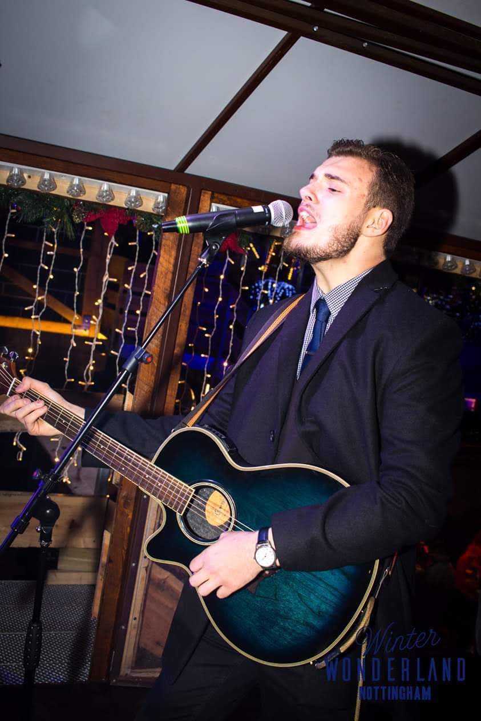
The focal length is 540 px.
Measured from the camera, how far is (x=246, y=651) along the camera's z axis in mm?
1782

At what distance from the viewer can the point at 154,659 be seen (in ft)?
11.7

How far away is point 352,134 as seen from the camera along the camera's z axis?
10.5ft

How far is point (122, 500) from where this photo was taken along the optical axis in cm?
351

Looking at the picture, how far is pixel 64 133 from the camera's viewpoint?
10.5 feet

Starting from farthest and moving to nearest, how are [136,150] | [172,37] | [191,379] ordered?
[191,379] → [136,150] → [172,37]

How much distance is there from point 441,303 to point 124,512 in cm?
494

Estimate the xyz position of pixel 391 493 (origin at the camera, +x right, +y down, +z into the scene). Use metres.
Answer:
(0.42, 0.37, 1.51)

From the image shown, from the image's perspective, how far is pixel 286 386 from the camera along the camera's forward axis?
2002mm

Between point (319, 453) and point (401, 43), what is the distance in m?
1.98

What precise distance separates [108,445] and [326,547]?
103cm

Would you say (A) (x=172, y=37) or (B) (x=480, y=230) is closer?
(A) (x=172, y=37)

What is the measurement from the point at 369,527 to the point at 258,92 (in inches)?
93.5

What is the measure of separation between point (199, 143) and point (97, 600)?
10.8 feet

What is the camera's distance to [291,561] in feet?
5.08

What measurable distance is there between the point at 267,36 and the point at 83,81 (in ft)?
3.26

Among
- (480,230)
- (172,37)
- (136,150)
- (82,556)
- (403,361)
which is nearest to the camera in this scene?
(403,361)

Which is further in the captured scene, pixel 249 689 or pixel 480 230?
pixel 480 230

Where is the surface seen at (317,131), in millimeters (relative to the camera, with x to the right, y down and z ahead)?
(453, -1346, 3168)

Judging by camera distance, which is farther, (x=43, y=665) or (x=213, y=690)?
(x=43, y=665)

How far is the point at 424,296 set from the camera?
6355mm

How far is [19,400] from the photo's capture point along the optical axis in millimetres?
2223

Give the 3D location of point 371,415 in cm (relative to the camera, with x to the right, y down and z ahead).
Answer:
(41, 17, 171)
